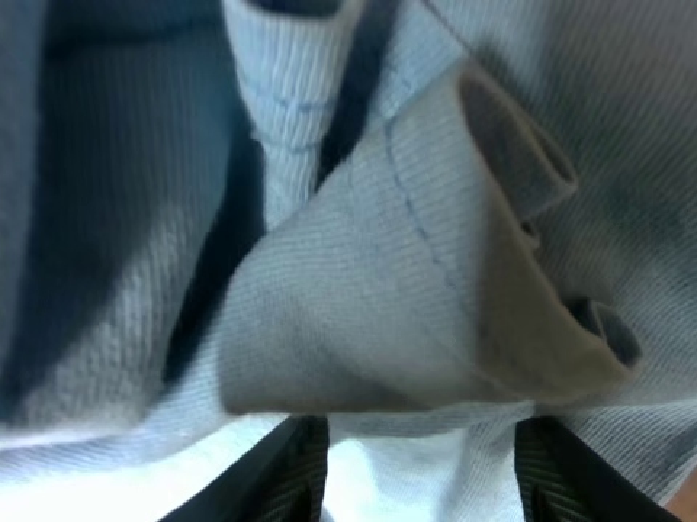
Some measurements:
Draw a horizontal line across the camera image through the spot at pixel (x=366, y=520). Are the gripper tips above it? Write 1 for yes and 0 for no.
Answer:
1
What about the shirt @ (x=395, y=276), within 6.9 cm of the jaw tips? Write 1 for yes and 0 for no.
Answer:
1
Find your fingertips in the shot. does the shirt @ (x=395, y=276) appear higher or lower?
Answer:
higher
